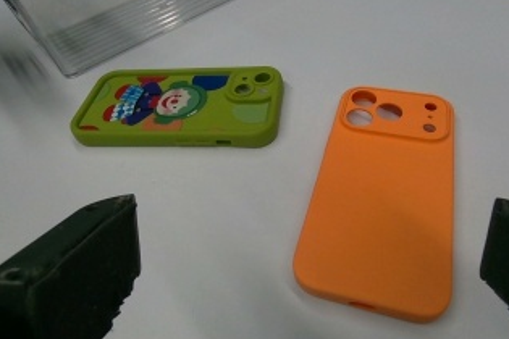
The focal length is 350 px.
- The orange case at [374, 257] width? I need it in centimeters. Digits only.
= 7.3
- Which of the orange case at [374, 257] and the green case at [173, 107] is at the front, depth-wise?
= orange case
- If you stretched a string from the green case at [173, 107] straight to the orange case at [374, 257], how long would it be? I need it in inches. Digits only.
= 6.9
